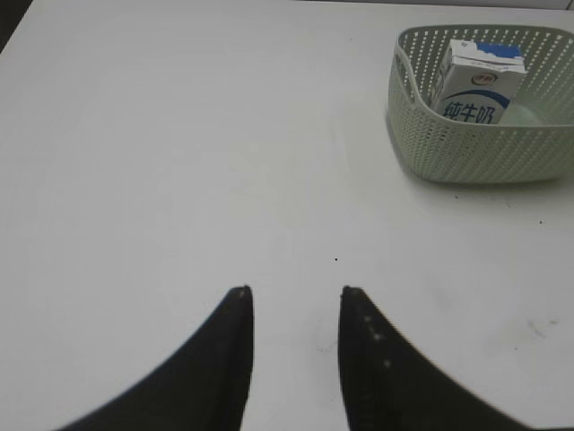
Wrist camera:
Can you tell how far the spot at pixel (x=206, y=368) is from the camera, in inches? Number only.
3.1
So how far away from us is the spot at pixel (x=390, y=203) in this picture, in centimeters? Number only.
40.1
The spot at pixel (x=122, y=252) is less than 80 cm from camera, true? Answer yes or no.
Yes.
